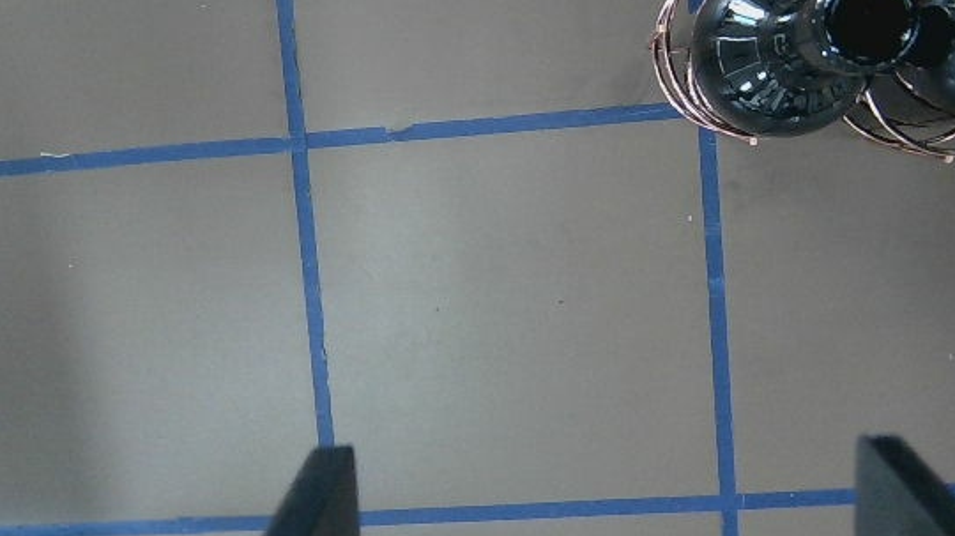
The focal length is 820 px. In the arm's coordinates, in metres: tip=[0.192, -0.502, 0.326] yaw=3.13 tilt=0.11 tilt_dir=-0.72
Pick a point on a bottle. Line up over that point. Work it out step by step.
Bottle: pixel (793, 36)
Spot straight below the gripper: (607, 239)
Offset right in the image ~ 0.063 m
Offset up in the image ~ 0.094 m
Image right, in the arm's axes = (cos(yaw), sin(yaw)) = (cos(3.13), sin(3.13)) = (-1.000, 0.012)
Image up, in the arm's axes = (-sin(yaw), cos(yaw)) = (-0.012, -1.000)
Move = offset right * image right + offset up * image up = 0.063 * (-1.000, 0.012) + 0.094 * (-0.012, -1.000) = (-0.064, -0.093) m
Goal = tip + move = (0.192, -0.502) + (-0.064, -0.093) = (0.128, -0.595) m
Length of the move = sqrt((-0.064)**2 + (-0.093)**2) = 0.113 m
Already lined up (within 0.02 m)? 0.113 >= 0.02, so no
